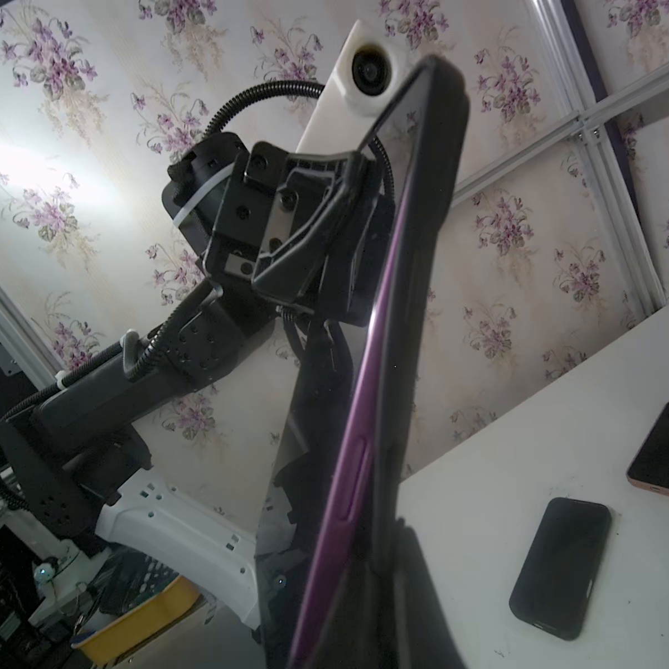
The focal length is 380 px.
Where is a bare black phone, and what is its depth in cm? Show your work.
Location: (562, 567)
Endpoints: (540, 629), (583, 500)
Size in pixels = sqrt((583 - 540)^2 + (629 - 500)^2) = 136 px
True size ≈ 14.7 cm
Depth = focal length * true size / size in pixels = 380 * 14.7 / 136 = 41.1 cm
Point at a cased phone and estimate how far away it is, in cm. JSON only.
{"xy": [382, 347], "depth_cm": 8.2}
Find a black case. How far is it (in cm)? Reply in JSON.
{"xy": [435, 232], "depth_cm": 8.6}
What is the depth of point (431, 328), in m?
0.744
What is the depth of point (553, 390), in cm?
70.7
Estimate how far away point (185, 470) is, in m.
0.701
